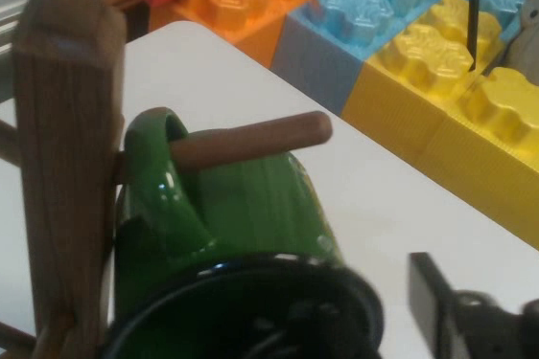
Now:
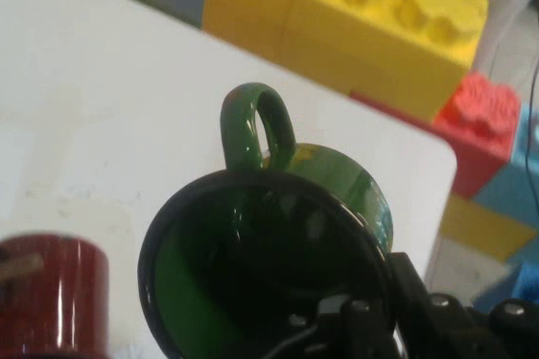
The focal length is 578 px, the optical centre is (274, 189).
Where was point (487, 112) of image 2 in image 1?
out of view
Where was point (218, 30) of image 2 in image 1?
hidden
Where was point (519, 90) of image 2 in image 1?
out of view
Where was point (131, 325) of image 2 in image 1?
out of view
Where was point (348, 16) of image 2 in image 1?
[498, 151]
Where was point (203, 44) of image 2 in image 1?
[365, 144]
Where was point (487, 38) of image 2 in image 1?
out of view
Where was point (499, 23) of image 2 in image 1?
out of view
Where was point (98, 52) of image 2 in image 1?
hidden
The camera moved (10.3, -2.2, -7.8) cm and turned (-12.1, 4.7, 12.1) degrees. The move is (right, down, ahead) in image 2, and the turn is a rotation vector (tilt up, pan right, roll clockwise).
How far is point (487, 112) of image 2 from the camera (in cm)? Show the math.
Same point in image 1: out of view, so can't triangulate
Estimated depth ≈ 103.1 cm
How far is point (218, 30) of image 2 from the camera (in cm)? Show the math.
Same point in image 1: hidden, so can't triangulate
Estimated depth ≈ 103.7 cm
